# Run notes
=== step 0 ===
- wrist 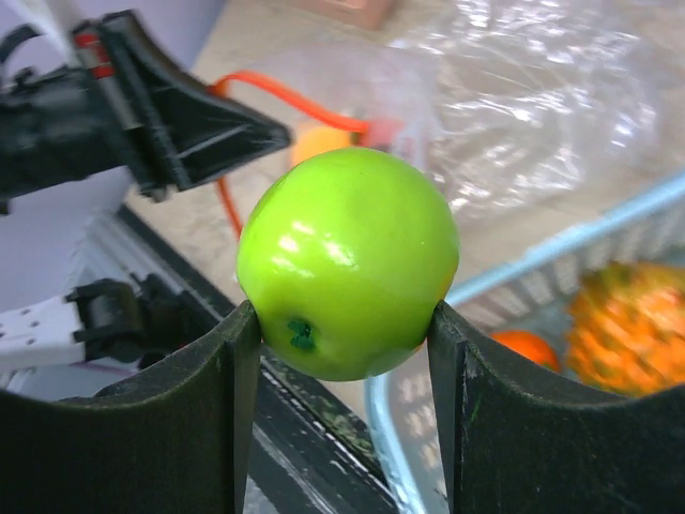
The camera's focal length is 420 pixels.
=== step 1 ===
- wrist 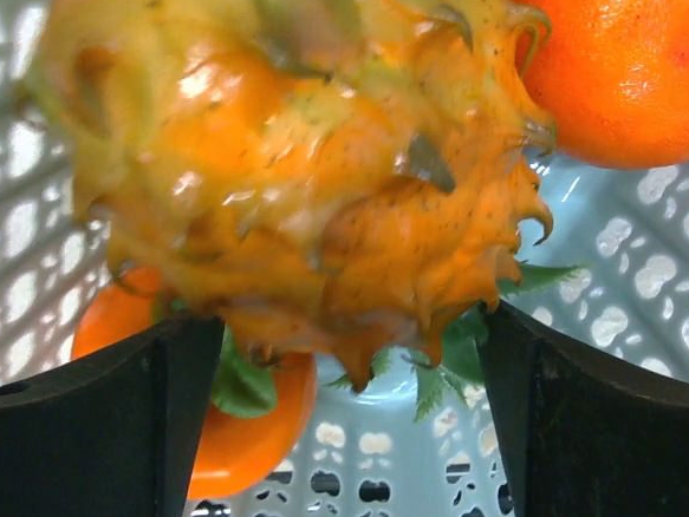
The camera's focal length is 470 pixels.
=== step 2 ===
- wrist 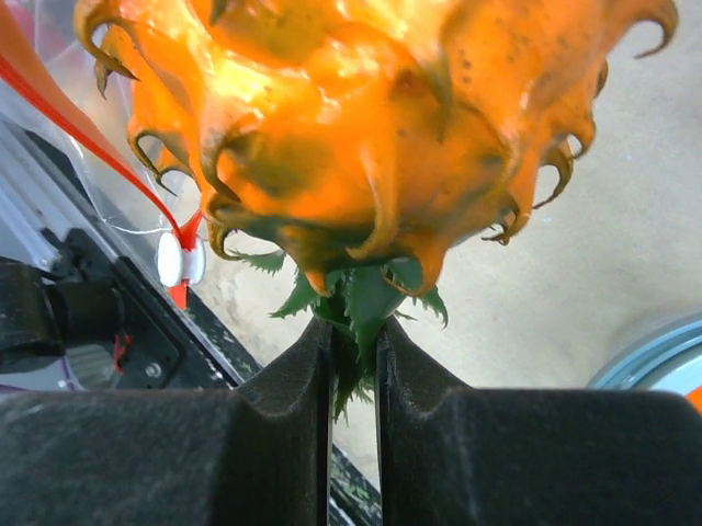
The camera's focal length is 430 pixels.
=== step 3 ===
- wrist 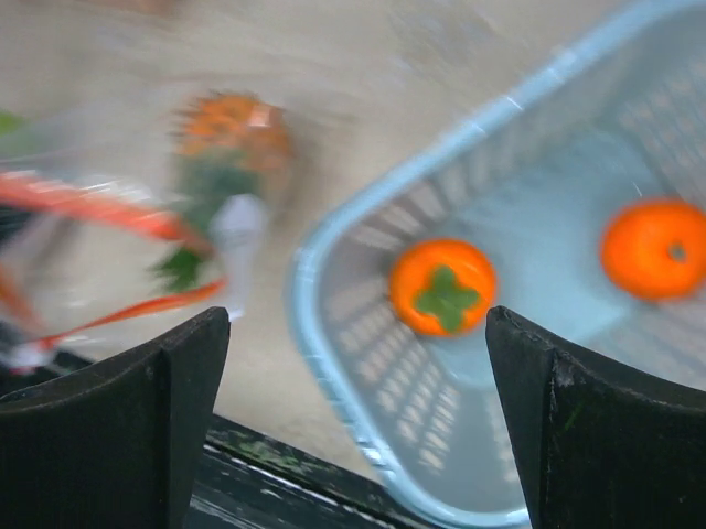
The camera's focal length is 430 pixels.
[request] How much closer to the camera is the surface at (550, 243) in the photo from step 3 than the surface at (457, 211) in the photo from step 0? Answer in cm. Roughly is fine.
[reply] 7 cm
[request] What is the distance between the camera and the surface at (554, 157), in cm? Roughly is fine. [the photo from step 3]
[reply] 37 cm
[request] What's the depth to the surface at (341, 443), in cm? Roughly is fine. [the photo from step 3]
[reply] 43 cm
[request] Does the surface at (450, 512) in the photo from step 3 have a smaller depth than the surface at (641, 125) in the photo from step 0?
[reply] yes
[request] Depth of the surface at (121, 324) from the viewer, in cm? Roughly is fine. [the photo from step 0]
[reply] 46 cm
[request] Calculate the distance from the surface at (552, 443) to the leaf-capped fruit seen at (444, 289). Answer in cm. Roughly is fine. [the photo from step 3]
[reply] 24 cm
